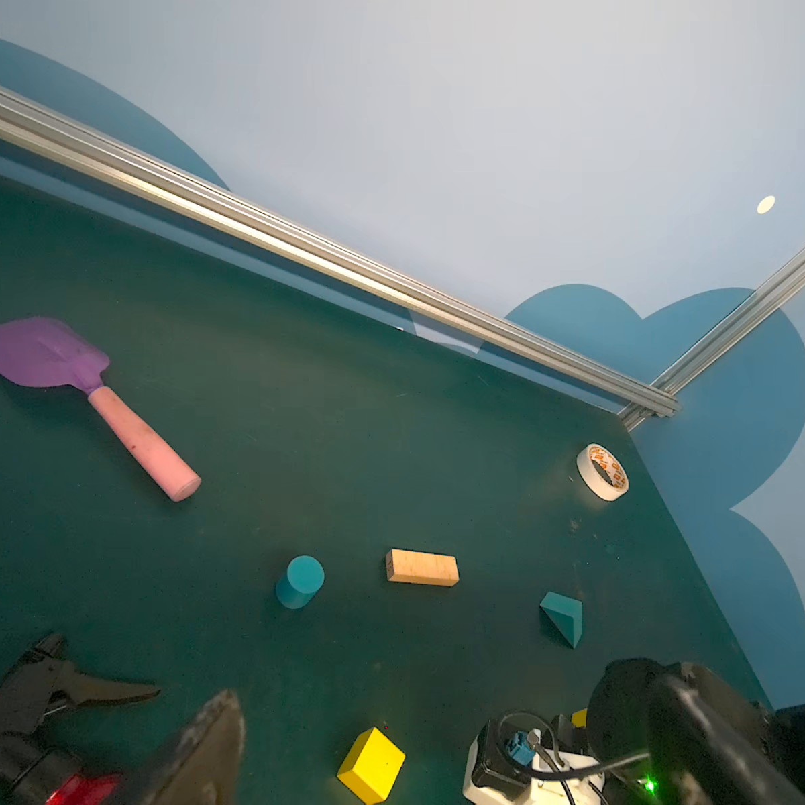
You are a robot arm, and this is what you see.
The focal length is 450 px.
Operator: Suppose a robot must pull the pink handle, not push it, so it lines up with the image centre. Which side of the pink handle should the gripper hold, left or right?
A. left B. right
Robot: B. right
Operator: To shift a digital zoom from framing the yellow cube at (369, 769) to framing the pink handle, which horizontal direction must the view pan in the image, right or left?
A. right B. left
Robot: B. left
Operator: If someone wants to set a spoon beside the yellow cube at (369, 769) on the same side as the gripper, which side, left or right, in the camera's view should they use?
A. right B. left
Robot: A. right
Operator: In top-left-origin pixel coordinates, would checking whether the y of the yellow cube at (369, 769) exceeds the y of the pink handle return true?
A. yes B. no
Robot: A. yes
